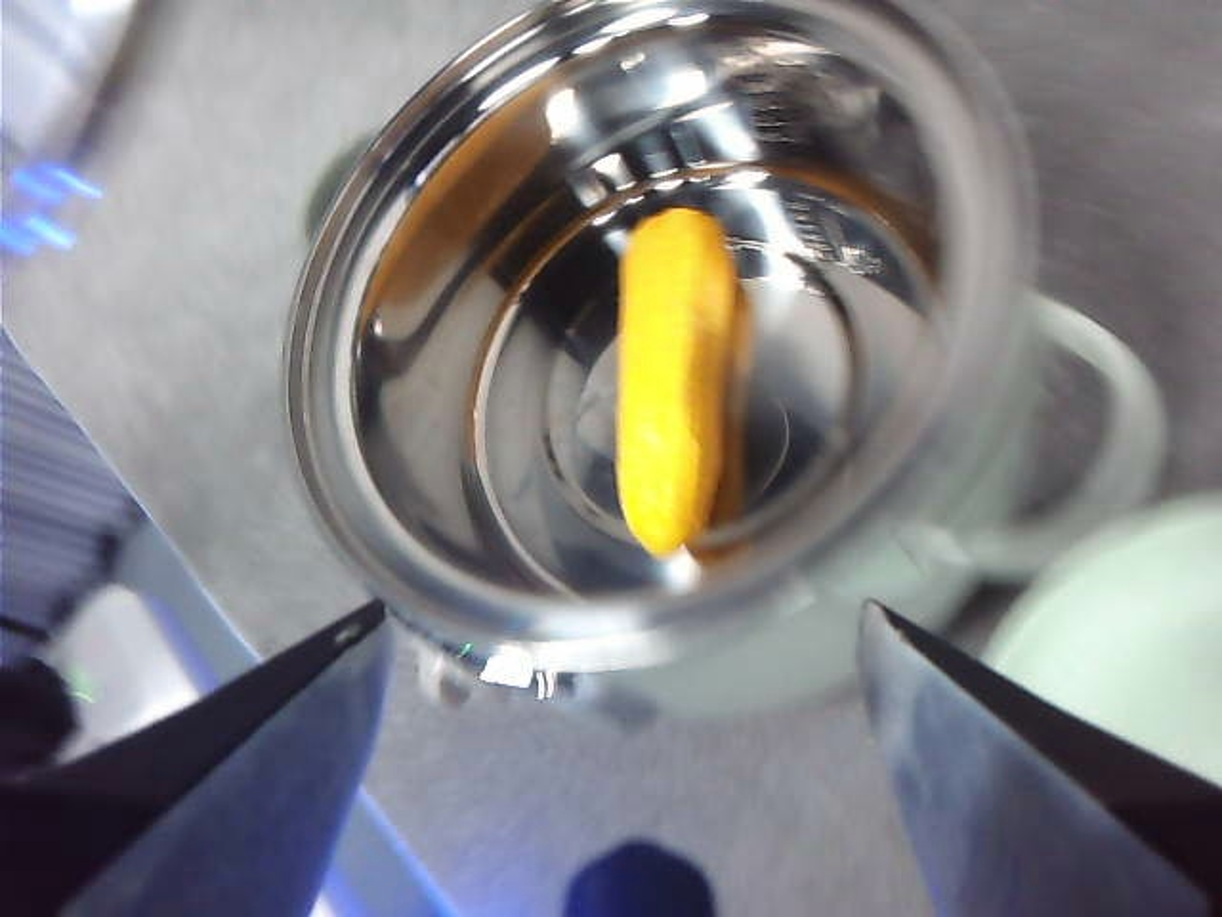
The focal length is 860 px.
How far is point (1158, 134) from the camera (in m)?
0.349
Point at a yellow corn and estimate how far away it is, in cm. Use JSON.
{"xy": [673, 402], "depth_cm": 29.2}
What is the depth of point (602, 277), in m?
0.378
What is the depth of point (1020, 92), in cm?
38.0
